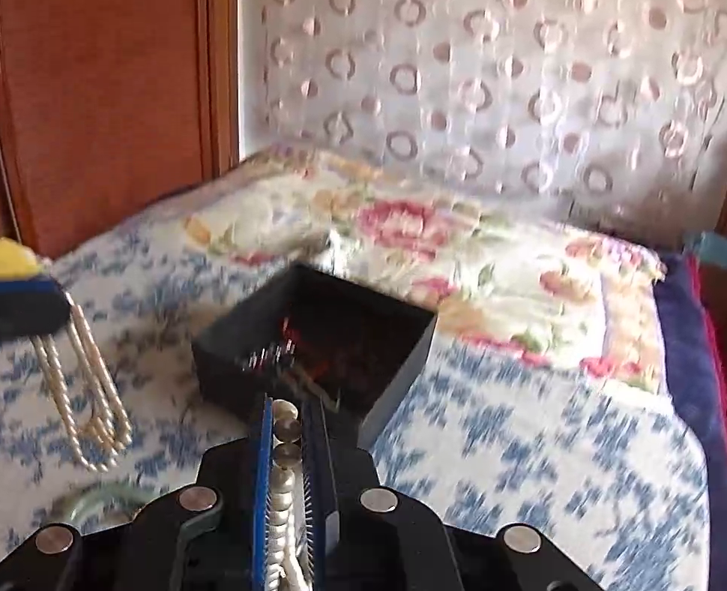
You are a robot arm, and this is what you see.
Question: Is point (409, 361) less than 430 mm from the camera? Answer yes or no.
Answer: Yes.

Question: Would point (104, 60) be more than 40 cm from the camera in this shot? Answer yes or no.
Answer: Yes.

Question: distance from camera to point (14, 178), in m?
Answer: 0.756 m from the camera.

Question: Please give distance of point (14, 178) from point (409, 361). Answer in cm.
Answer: Best guess: 93.7 cm.

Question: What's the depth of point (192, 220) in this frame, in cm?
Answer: Approximately 101.8 cm.

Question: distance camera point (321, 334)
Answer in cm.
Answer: About 38.2 cm from the camera.

